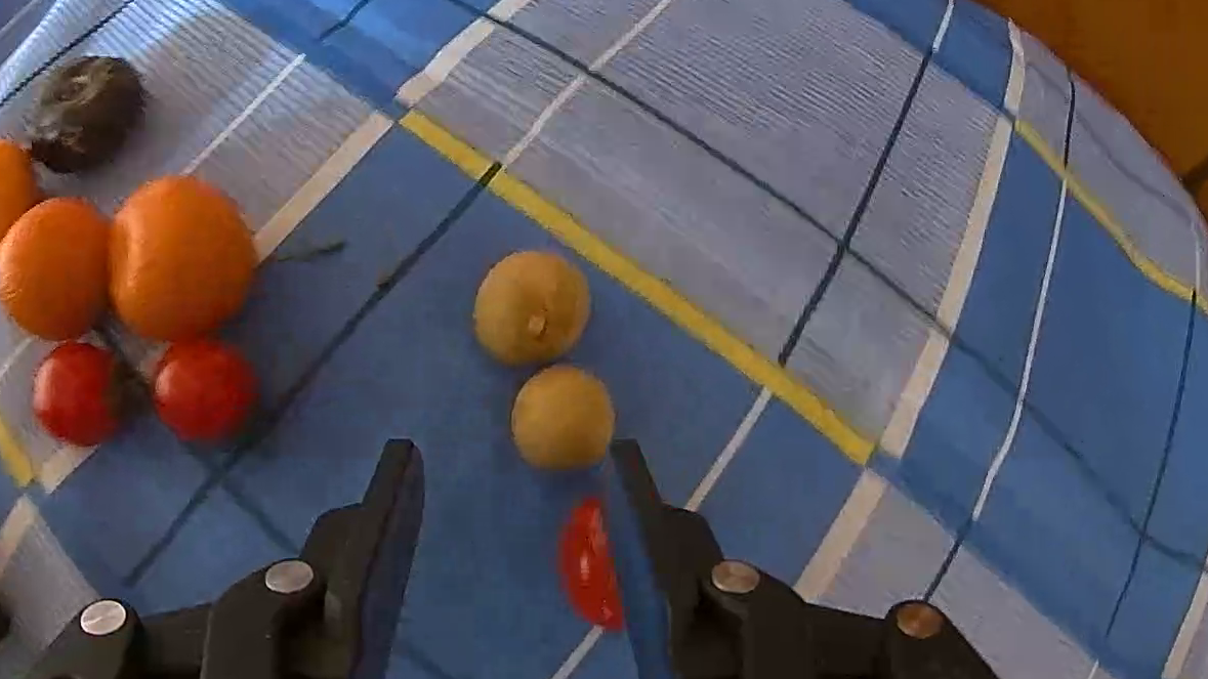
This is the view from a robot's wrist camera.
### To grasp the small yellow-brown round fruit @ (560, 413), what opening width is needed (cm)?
The span of the small yellow-brown round fruit @ (560, 413) from edge to edge is 2.3 cm.

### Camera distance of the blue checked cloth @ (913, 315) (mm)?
In camera coordinates, the blue checked cloth @ (913, 315) has a depth of 160 mm.

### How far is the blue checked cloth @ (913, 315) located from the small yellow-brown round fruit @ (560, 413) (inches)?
Going straight from the blue checked cloth @ (913, 315) to the small yellow-brown round fruit @ (560, 413) covers 4.5 in.

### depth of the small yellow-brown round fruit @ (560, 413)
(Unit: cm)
The depth of the small yellow-brown round fruit @ (560, 413) is 13.6 cm.

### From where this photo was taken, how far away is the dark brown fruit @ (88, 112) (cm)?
The distance from the camera to the dark brown fruit @ (88, 112) is 15.7 cm.

